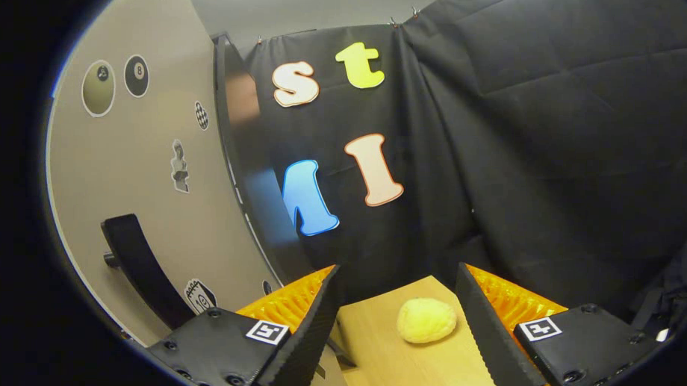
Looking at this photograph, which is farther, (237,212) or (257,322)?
(237,212)

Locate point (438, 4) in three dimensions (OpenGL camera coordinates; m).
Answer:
(0.359, 0.942, -0.675)

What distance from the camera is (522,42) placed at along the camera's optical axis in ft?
1.436

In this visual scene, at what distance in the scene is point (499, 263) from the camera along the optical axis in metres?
0.734

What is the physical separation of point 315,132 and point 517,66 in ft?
2.543

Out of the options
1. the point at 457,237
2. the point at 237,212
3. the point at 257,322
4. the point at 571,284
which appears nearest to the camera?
the point at 257,322

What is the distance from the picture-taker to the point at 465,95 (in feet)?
2.333

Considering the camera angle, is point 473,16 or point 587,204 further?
point 473,16

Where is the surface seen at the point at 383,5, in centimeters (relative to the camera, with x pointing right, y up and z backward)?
(14.2, 116.0, -91.7)

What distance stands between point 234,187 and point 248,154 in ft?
0.326

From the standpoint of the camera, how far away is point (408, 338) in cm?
48.8

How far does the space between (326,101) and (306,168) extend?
1.080ft

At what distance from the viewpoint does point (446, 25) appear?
0.677 m

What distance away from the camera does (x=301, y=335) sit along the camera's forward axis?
0.080 meters

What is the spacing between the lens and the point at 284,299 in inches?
4.50

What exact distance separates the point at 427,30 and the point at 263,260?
1.127 meters

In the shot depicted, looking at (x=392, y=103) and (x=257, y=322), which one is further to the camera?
(x=392, y=103)

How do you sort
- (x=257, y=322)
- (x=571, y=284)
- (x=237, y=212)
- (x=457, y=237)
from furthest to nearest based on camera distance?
(x=457, y=237) > (x=571, y=284) > (x=237, y=212) > (x=257, y=322)

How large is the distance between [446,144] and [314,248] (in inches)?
26.63

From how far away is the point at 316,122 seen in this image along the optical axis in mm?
902

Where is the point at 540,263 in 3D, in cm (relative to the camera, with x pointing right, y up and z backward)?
(63.7, -30.1, -57.2)

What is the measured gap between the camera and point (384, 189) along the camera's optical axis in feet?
3.029

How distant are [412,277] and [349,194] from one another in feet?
1.579
